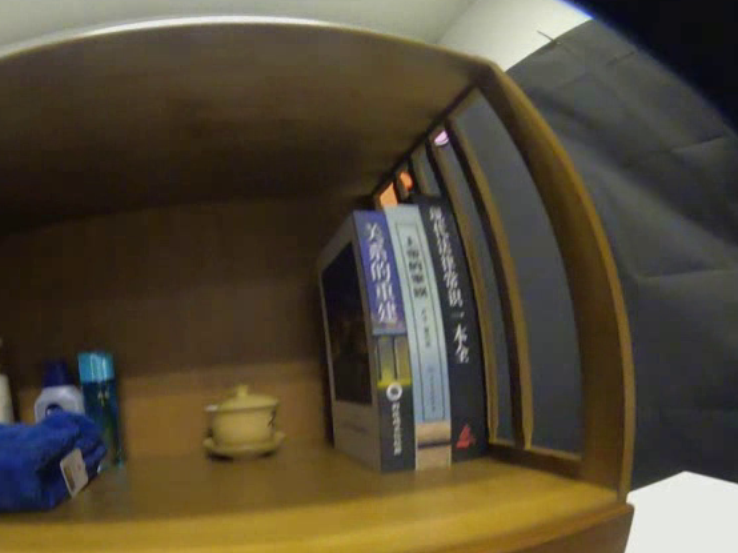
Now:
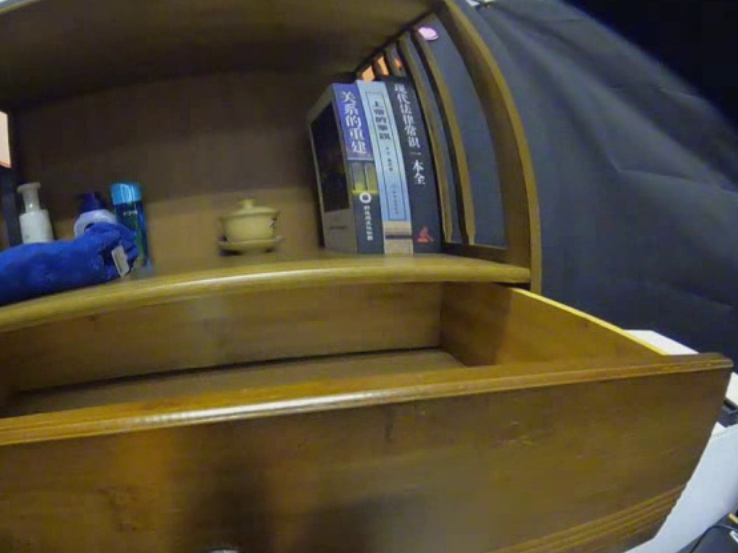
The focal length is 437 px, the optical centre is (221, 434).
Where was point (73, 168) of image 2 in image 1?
[42, 320]
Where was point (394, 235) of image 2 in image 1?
[429, 442]
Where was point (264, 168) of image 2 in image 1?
[263, 333]
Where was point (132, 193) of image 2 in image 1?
[103, 368]
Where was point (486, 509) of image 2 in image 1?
out of view
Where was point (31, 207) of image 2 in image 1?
out of view
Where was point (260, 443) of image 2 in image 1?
moved
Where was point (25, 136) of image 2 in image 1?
out of view
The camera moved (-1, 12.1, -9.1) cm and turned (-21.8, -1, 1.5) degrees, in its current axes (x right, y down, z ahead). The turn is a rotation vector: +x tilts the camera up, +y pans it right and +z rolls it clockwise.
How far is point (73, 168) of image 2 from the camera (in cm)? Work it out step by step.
Match in image 1: (42, 320)
Lens distortion: too large to triangulate
Depth by eye ≈ 54.1 cm
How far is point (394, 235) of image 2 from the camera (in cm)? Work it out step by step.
Match in image 1: (429, 442)
Lens distortion: too large to triangulate
Depth by eye ≈ 39.7 cm
